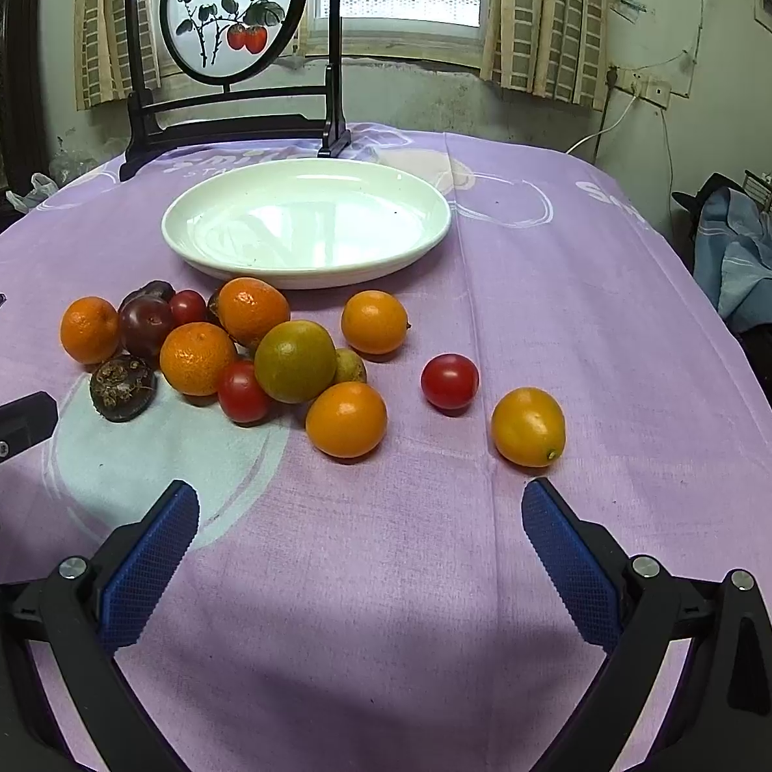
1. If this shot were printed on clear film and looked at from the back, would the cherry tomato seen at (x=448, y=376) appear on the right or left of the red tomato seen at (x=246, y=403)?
Left
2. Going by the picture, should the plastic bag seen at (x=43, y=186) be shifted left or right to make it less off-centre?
Right
